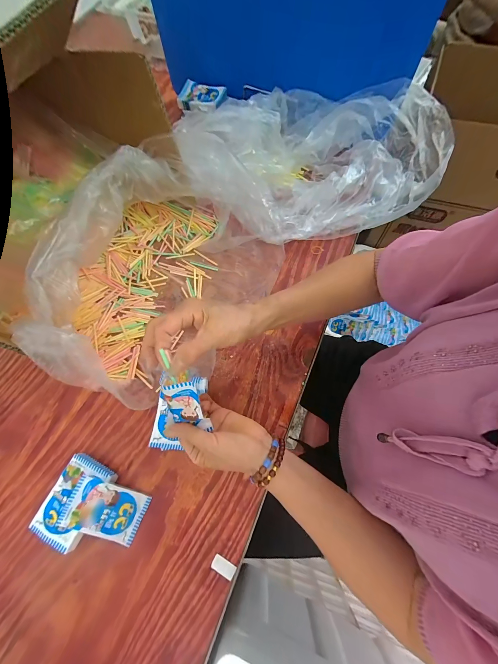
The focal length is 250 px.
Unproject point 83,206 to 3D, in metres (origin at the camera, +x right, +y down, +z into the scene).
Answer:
(-0.243, -0.185, 0.371)

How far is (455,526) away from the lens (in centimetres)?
17.1

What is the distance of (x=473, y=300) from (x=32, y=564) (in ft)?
2.073

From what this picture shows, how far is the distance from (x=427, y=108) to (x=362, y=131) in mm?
109

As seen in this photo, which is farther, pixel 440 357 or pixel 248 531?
pixel 248 531

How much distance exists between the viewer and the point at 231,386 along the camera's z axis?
0.431 metres

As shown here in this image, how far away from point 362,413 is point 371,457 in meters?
0.059

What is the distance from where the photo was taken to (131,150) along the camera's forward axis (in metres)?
0.417

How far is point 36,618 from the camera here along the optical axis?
339 mm

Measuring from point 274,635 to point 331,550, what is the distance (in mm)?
229

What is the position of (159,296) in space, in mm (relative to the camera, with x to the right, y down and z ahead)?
(-176, -70, 498)

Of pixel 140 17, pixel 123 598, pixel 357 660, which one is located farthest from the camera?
pixel 140 17

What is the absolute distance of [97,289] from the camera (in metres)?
0.497

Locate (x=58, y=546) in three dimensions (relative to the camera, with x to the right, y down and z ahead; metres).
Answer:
(-0.258, 0.291, 0.343)

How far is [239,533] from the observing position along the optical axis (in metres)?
0.358

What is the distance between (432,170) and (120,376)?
0.684 m

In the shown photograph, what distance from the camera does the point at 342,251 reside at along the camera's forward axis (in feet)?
1.747

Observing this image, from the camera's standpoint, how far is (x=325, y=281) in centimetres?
32.4

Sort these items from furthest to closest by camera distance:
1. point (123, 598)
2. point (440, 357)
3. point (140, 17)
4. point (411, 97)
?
point (140, 17) > point (411, 97) > point (123, 598) > point (440, 357)

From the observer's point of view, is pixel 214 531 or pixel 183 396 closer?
pixel 183 396

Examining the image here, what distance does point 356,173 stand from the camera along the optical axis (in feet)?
1.523

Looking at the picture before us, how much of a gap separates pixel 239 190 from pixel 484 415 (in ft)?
1.564
